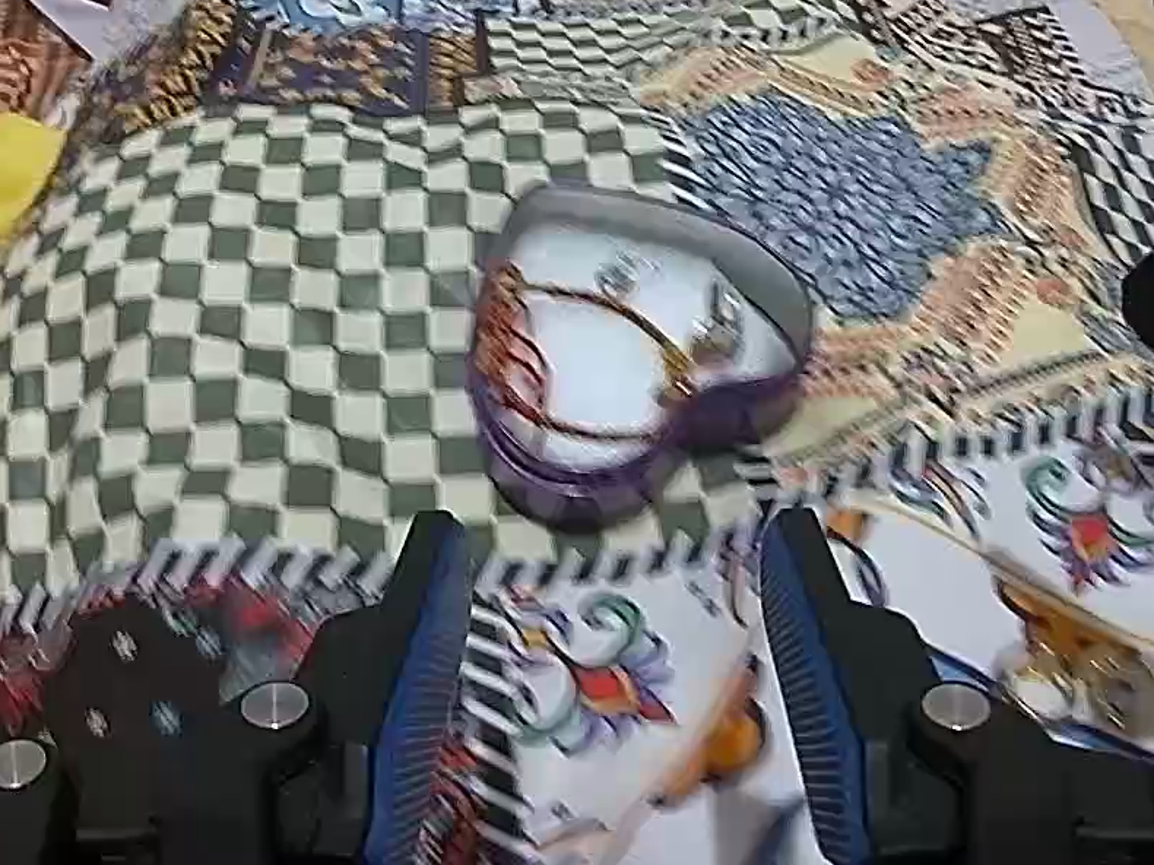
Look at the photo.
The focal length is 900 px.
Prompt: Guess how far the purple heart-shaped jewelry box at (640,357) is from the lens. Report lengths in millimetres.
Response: about 252 millimetres

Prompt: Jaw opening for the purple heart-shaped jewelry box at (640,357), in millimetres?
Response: about 92 millimetres

